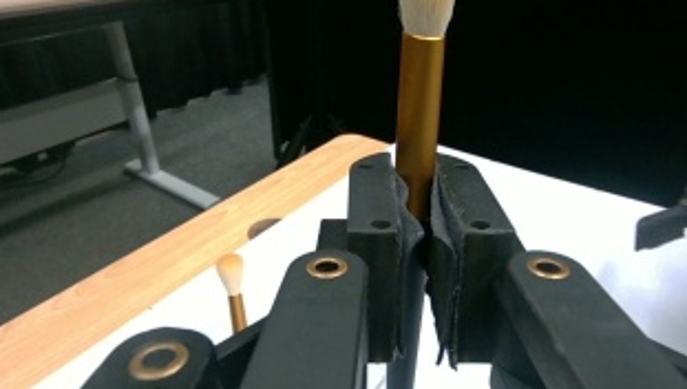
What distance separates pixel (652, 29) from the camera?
31.0 inches.
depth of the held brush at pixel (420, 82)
4.0 inches.
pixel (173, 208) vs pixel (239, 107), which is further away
Pixel (239, 107).
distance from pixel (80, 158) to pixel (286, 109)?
41.5 inches.
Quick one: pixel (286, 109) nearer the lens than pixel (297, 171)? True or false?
False.
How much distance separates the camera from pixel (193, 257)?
18.1 inches.
